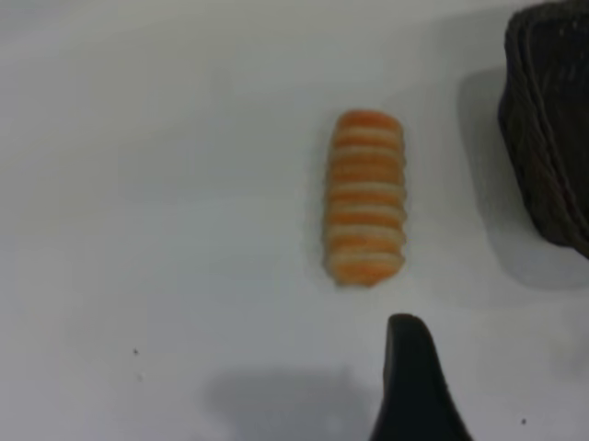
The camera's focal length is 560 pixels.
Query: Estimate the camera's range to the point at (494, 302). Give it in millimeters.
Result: approximately 457 mm
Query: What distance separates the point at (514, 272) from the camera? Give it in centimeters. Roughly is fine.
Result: approximately 46 cm
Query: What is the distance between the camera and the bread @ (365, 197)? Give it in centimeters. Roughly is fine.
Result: approximately 44 cm
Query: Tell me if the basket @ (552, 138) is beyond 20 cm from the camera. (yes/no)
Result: yes
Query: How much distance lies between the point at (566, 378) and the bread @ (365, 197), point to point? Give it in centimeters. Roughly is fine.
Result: approximately 21 cm
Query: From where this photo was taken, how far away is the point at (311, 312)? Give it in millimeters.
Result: approximately 455 mm
